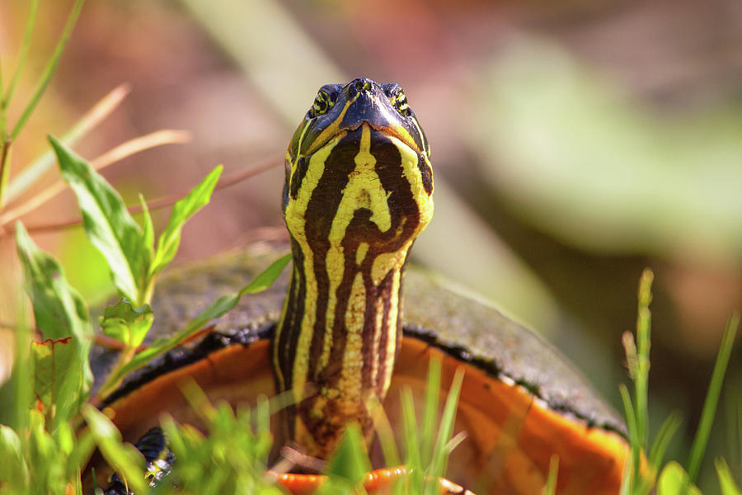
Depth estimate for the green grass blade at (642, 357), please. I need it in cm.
28.6 centimetres
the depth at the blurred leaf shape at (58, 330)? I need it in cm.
29.6 centimetres
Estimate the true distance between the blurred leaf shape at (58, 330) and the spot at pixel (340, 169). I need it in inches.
3.4 inches
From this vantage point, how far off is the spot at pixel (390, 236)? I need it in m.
0.321 metres
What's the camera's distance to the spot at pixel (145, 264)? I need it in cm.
30.7 centimetres
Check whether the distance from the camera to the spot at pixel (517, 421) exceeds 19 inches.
no
